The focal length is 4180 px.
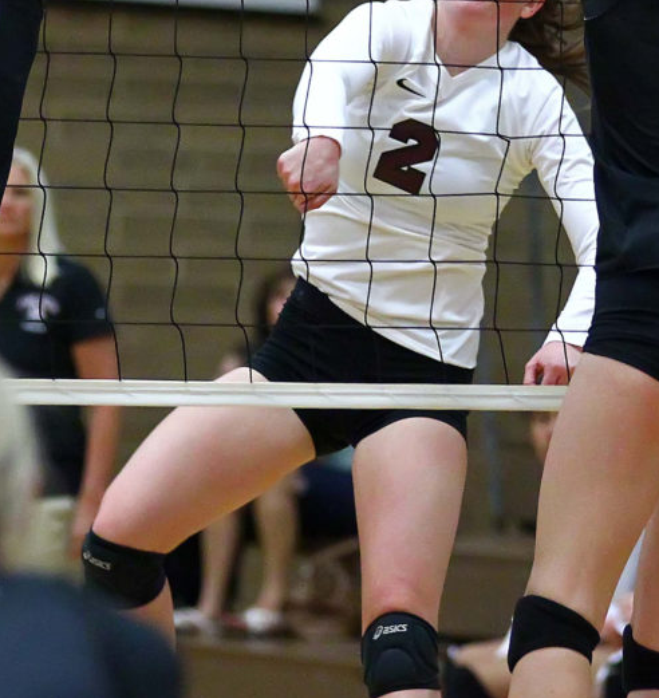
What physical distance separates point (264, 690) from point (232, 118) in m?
3.35

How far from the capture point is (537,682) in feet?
23.8

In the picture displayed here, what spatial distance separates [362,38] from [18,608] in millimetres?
4937

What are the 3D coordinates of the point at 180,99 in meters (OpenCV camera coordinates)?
(-0.68, -1.14, 19.12)

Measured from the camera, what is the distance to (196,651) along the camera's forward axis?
17.1m

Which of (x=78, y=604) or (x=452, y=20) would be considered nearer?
(x=78, y=604)

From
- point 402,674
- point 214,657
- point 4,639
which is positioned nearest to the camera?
point 4,639

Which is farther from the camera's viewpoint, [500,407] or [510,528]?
[510,528]

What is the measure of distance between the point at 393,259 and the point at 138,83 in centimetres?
1043

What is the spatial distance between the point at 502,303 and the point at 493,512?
130 cm

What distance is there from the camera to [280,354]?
8624mm

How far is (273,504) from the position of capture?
17.3 meters

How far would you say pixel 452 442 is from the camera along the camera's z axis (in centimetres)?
820

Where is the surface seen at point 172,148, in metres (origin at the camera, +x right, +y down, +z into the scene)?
(-0.70, -0.90, 18.66)

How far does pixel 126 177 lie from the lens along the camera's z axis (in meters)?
19.2

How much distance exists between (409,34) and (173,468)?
42.5 inches

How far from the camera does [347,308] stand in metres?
8.63

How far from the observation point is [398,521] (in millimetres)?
7984

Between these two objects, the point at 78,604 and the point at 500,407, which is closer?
the point at 78,604

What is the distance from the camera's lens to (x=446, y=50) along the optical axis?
8738 mm

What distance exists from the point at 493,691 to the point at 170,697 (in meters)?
9.93

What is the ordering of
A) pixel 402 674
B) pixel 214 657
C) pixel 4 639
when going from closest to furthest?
1. pixel 4 639
2. pixel 402 674
3. pixel 214 657

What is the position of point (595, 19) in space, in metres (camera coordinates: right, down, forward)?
(0.47, -0.58, 7.36)
